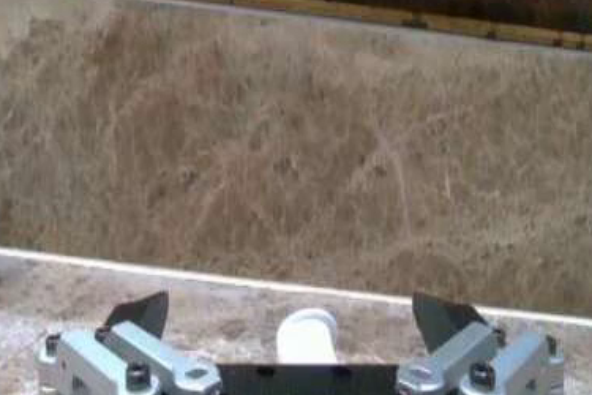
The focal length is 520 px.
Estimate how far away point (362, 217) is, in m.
0.300
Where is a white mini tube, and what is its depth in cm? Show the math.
Location: (305, 337)
Opposite edges: (277, 335), (335, 335)
Size in pixels = 335 − 277 = 58 px
Real size ≈ 2.5 cm
Depth = focal length × real size / size in pixels = 520 × 2.5 / 58 = 22.4 cm
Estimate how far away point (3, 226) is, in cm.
30.7
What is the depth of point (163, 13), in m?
0.282
